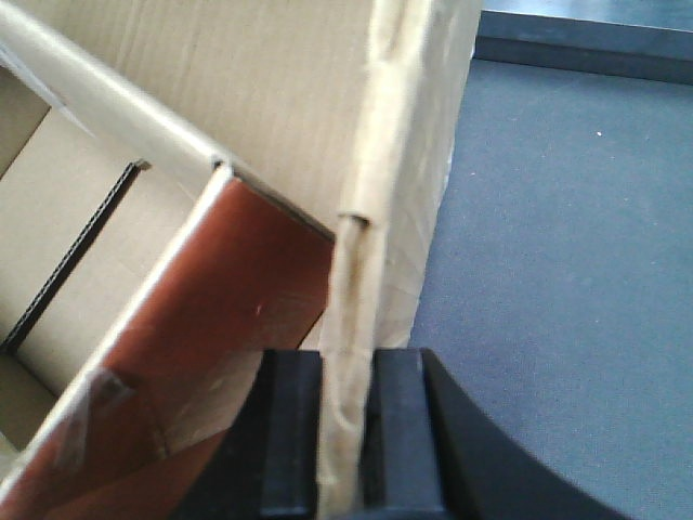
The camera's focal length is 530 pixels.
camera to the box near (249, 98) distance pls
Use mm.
291 mm
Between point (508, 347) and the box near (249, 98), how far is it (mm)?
366 mm
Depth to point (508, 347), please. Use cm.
52.8 cm
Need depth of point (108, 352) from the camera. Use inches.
4.8 in
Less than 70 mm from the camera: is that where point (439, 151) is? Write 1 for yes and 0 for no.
0
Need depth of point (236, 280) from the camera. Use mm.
148 mm
